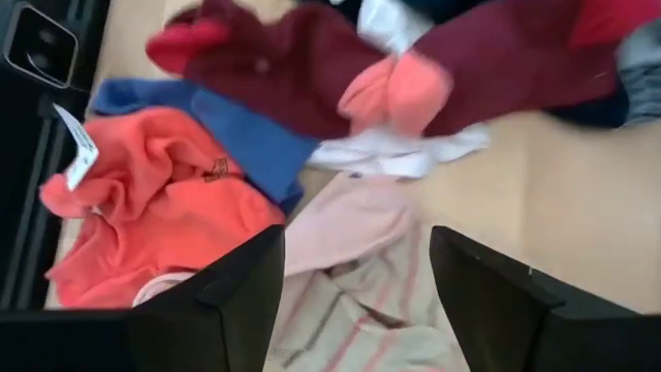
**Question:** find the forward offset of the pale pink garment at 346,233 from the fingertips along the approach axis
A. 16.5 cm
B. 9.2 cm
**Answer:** B

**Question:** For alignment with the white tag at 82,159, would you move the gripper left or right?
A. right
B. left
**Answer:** B

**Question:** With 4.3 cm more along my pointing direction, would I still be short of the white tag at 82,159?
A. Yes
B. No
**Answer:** A

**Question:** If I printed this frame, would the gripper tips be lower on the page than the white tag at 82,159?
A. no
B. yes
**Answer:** B

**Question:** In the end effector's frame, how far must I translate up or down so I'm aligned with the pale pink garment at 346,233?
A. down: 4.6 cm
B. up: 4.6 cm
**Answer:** A

